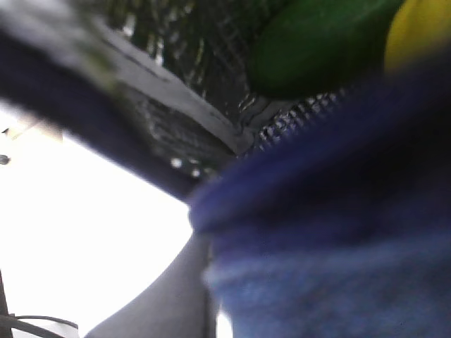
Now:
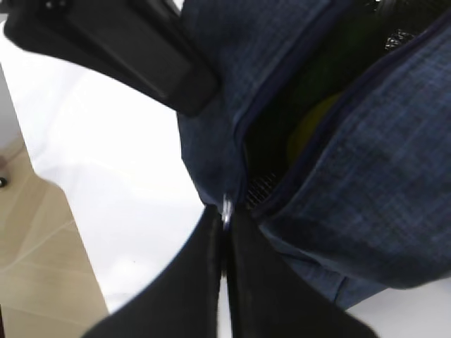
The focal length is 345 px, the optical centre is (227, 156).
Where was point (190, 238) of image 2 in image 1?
on the gripper
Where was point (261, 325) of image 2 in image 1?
on the gripper
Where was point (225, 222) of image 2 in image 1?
on the gripper
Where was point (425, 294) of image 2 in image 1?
out of view
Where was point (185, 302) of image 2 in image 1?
on the gripper
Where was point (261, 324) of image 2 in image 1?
on the gripper
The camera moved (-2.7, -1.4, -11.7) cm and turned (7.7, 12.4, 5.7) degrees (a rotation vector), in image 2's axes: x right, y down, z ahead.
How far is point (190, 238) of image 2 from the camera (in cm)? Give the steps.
In image 1: it moves with the camera, so can't triangulate
Depth by eye ≈ 9.5 cm
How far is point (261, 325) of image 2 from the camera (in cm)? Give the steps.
In image 1: it moves with the camera, so can't triangulate
Depth by eye ≈ 5.8 cm
